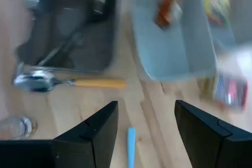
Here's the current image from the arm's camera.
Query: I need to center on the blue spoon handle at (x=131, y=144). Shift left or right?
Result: Hmm, left.
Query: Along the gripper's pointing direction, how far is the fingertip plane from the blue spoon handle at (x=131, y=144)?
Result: 0.137 meters along the approach axis.
